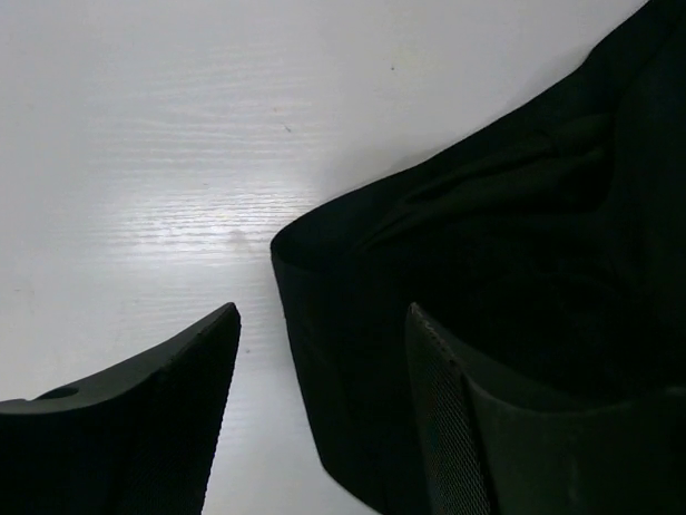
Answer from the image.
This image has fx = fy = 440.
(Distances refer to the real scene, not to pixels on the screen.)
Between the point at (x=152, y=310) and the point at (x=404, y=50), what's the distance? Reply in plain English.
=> Roughly 202 mm in a straight line.
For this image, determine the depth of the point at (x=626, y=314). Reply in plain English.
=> 241 mm, roughly.
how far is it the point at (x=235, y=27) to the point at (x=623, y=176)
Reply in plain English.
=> ~224 mm
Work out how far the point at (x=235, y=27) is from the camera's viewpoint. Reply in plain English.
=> Around 233 mm.
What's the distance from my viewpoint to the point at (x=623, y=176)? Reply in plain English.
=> Roughly 237 mm from the viewpoint.
